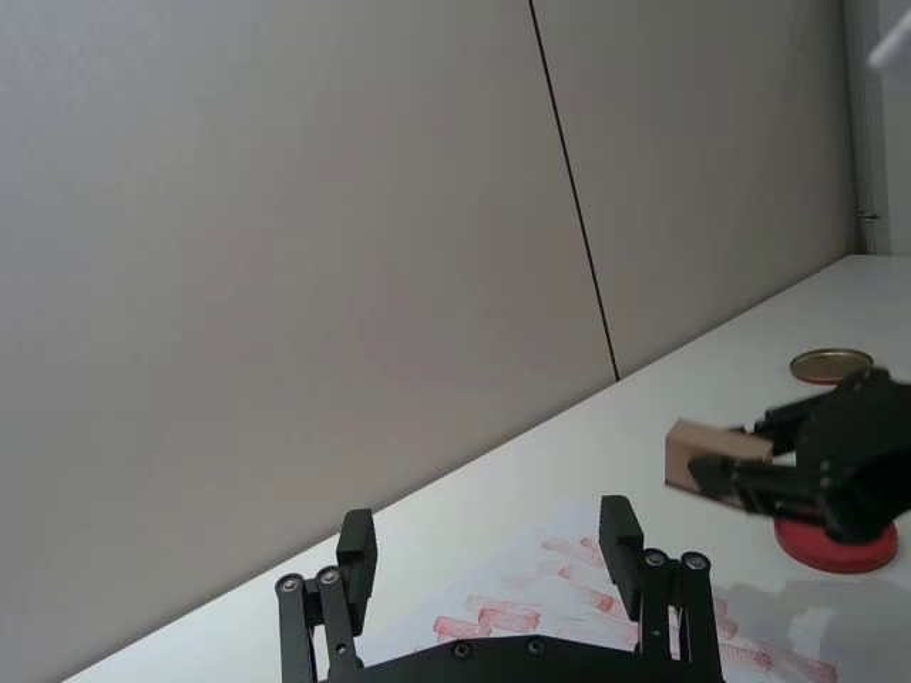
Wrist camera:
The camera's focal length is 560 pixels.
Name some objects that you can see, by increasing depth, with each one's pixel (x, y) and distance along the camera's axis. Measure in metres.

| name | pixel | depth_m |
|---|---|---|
| red ink pad | [806, 544] | 0.336 |
| white paper sheet | [554, 579] | 0.356 |
| gold jar lid | [817, 366] | 0.541 |

